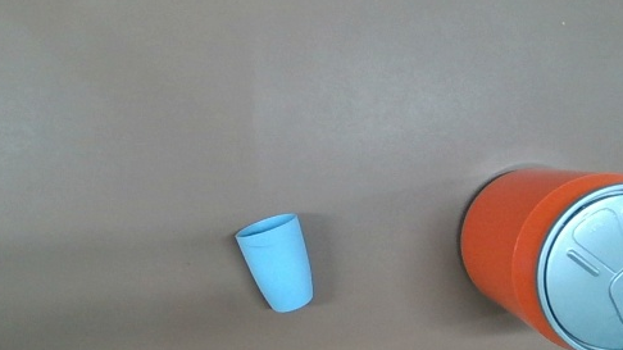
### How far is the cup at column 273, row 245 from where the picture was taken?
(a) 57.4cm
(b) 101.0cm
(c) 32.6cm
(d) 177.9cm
a

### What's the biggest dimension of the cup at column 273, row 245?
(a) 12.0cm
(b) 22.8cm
a

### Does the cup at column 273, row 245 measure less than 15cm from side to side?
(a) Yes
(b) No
a

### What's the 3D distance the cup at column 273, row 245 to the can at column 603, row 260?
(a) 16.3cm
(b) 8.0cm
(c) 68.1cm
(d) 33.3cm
d

